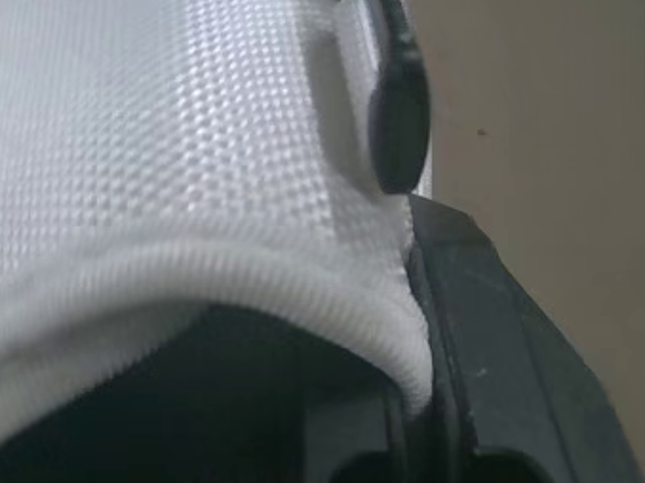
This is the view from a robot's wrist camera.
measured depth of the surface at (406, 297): 7 cm
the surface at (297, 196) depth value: 6 cm
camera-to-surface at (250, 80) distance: 7 cm
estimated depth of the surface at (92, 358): 6 cm
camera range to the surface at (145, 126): 7 cm
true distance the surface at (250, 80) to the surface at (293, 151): 1 cm
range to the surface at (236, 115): 7 cm
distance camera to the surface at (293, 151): 7 cm
